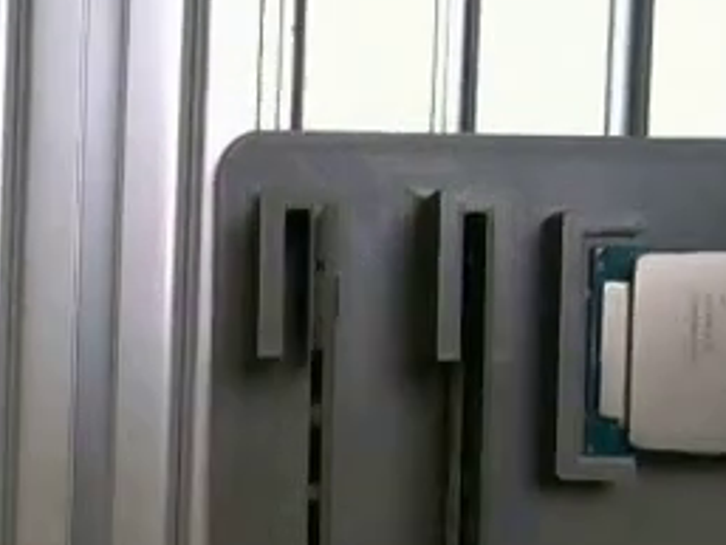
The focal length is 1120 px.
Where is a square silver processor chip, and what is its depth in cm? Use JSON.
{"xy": [716, 388], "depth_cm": 23.2}
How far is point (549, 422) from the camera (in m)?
0.243
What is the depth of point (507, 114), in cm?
25.2
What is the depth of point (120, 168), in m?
0.255
